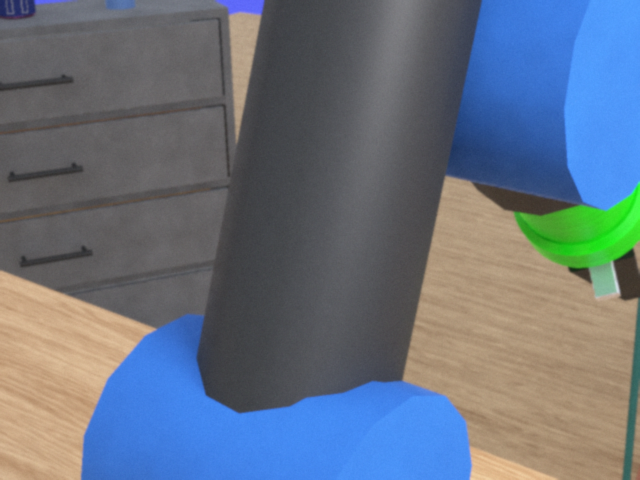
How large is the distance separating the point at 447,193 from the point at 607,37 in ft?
9.954

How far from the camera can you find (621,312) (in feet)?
8.576

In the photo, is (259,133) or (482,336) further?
(482,336)

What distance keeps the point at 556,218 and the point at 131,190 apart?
5.090ft

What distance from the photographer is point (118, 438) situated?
0.411 metres

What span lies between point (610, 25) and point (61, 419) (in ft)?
1.759

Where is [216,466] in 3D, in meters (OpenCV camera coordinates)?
(-0.036, 0.078, 0.384)

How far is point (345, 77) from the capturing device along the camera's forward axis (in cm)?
37.5

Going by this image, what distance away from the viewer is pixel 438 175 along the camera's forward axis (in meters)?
0.401

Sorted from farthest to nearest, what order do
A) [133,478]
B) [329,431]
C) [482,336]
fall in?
[482,336] > [133,478] > [329,431]

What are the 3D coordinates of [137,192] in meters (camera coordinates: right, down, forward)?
(-0.331, -0.086, 2.011)

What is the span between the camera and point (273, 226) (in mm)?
384

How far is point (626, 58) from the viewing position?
41.7 centimetres

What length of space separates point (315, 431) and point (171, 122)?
166.1cm

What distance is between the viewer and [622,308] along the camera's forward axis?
8.642 feet

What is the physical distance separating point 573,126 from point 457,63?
1.85 inches

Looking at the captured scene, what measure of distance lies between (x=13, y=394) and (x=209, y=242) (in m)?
1.270

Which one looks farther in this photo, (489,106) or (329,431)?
(489,106)

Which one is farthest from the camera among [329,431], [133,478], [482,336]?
[482,336]

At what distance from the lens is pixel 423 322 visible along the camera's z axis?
2593 millimetres

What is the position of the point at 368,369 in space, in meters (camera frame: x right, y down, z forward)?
(0.017, 0.046, 0.393)

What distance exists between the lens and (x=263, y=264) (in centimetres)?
38.7

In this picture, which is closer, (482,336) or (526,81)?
(526,81)
